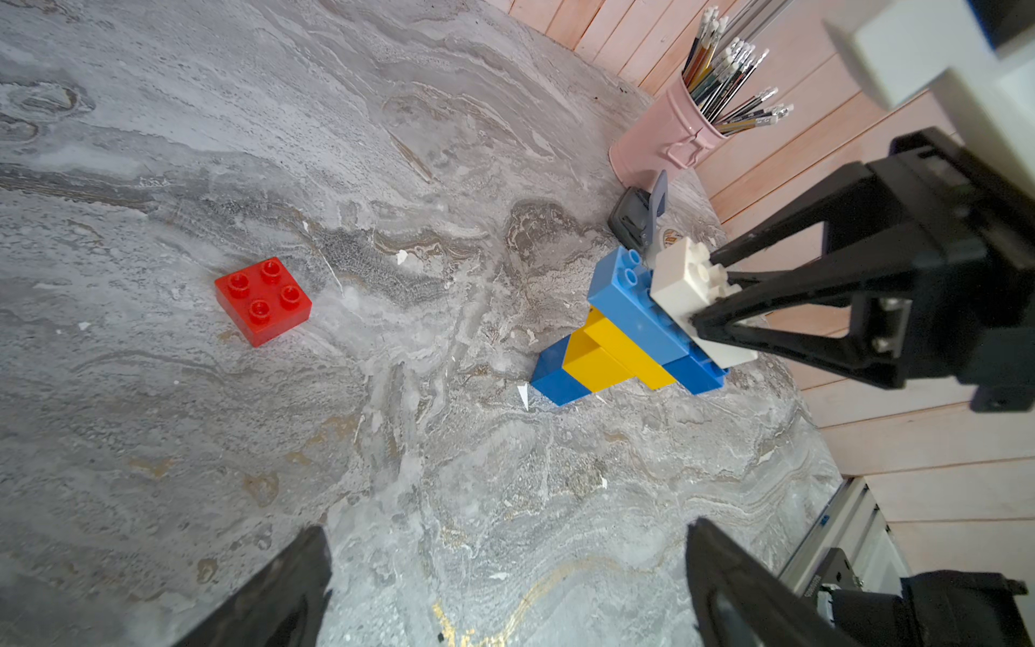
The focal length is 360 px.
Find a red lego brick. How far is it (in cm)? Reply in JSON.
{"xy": [260, 295], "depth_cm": 18.5}
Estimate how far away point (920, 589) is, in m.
0.322
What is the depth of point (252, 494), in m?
0.169
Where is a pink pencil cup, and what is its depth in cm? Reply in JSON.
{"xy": [670, 140], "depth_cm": 42.8}
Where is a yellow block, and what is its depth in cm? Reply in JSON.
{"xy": [605, 333], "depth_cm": 21.0}
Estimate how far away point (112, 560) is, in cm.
14.0
